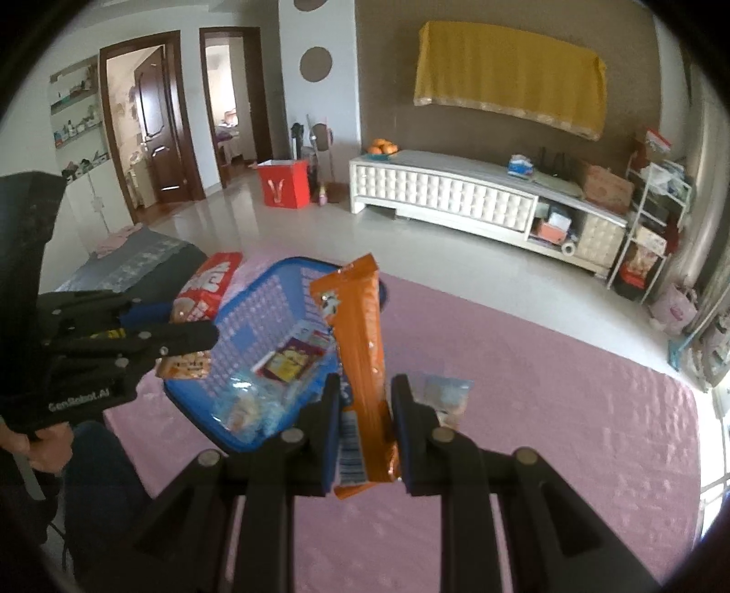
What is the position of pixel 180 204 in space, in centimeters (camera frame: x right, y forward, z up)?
(-220.3, 259.6, 125.2)

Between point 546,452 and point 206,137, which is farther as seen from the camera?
point 206,137

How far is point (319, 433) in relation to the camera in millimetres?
80

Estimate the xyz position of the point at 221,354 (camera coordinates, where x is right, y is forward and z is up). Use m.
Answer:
(-0.197, 0.341, -0.060)

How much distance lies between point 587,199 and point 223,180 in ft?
11.334

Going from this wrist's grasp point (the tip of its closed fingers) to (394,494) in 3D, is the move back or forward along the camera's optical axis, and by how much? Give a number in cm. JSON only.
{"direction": "forward", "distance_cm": 14.7}

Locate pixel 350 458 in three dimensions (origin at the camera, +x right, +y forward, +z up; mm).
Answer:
(-7, 102, -60)

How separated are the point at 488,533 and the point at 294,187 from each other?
6.980ft

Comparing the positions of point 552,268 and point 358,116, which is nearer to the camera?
point 552,268

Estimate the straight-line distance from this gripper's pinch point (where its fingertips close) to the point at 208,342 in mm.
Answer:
99

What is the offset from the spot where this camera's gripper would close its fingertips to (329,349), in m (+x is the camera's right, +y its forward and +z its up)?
(-0.058, 0.293, -0.024)

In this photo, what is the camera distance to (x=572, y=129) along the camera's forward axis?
1023 millimetres

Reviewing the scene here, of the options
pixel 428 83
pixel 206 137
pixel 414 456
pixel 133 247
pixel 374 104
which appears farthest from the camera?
pixel 206 137

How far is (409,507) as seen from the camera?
263mm

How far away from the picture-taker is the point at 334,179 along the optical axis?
6.933ft

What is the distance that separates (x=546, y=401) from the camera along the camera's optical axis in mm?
347

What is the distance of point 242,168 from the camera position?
11.129 ft

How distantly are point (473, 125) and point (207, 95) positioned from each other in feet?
8.863

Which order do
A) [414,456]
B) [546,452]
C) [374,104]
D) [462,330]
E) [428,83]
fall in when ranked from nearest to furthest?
[414,456] < [546,452] < [462,330] < [428,83] < [374,104]

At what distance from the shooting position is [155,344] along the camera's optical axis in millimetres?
111

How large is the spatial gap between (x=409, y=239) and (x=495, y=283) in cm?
57.1

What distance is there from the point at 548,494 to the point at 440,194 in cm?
167.3

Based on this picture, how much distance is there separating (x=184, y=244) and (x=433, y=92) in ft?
5.297

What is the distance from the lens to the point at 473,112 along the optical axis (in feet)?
4.374

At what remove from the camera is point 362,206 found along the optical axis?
188.8 cm

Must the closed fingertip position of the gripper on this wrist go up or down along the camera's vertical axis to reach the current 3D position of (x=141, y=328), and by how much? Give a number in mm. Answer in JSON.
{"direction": "up", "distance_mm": 27}

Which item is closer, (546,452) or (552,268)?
(546,452)
